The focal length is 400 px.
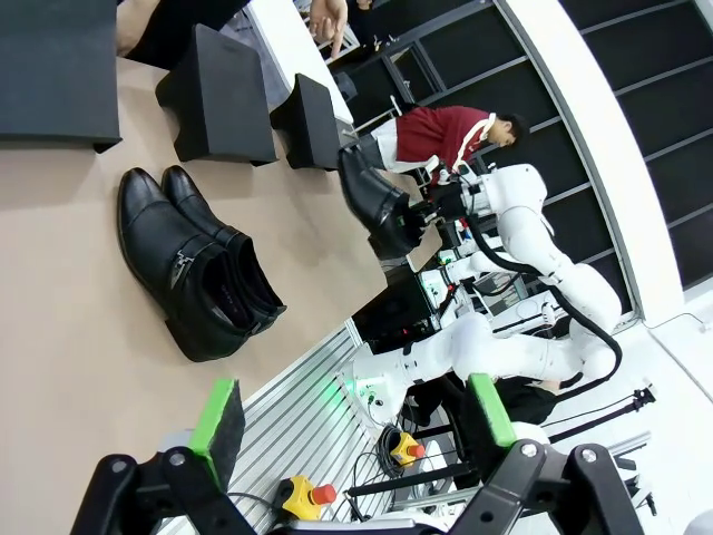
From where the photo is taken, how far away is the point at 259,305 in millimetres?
510

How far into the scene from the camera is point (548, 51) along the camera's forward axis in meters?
3.538

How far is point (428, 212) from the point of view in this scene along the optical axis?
877mm

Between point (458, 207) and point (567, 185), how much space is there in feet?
12.991

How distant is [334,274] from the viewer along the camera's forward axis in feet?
3.132

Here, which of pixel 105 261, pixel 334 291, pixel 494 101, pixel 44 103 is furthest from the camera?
pixel 494 101

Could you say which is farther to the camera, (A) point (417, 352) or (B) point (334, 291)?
(A) point (417, 352)

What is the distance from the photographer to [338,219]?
3.621ft

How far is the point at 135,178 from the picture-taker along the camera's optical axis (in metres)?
0.457

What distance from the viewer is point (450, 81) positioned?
4.156 metres

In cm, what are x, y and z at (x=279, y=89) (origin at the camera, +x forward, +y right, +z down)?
(116.5, -24.1, -57.7)

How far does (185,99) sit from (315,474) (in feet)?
2.560

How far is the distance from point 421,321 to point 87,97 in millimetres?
1968

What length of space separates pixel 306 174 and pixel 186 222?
0.593m

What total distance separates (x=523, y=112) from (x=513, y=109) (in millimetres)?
117

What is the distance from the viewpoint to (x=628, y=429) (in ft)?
8.065

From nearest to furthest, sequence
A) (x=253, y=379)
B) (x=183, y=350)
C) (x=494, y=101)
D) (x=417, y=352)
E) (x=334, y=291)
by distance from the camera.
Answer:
(x=183, y=350) → (x=253, y=379) → (x=334, y=291) → (x=417, y=352) → (x=494, y=101)

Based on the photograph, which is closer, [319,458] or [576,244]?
[319,458]

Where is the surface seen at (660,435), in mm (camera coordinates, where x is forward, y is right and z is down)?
(2178, 2217, 1177)

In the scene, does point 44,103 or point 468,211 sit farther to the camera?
point 468,211

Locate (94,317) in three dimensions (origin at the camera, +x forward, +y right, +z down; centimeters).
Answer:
(37.5, -28.5, 4.7)

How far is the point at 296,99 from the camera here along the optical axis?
3.037 ft

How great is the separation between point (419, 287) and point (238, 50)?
1.564 m
